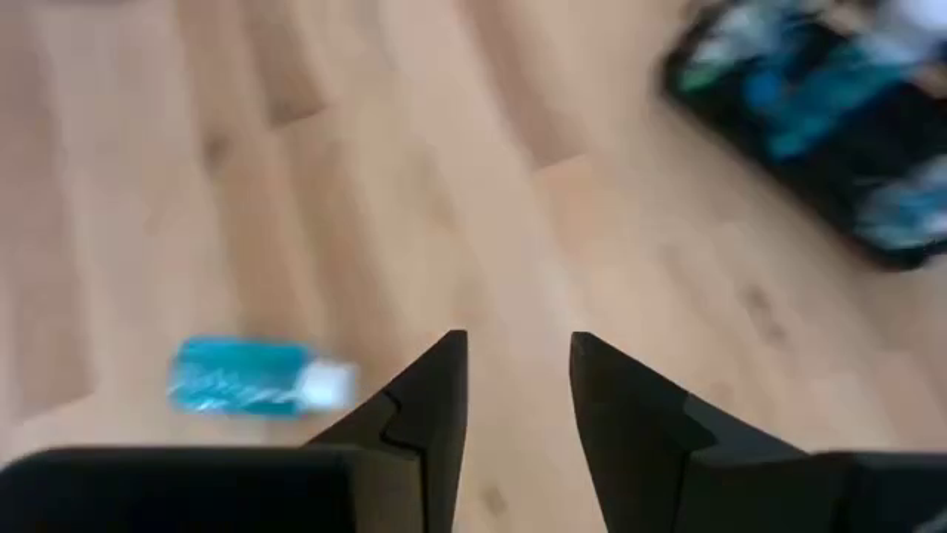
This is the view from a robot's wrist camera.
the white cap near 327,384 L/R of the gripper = Left
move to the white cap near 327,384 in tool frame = Left by 80 mm, then down by 76 mm, then forward by 98 mm
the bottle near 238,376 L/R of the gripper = Left
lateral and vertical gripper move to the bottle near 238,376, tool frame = Left by 126 mm, then down by 76 mm
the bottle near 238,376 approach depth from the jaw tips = 104 mm
